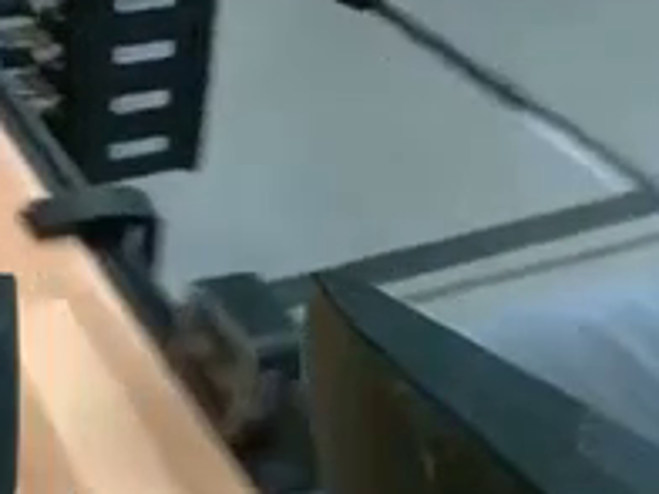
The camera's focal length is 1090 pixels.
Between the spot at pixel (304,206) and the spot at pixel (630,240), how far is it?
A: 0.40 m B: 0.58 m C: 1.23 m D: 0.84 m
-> B
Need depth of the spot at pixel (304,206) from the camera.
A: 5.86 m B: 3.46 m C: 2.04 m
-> C
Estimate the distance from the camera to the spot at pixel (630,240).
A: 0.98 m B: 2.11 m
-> B
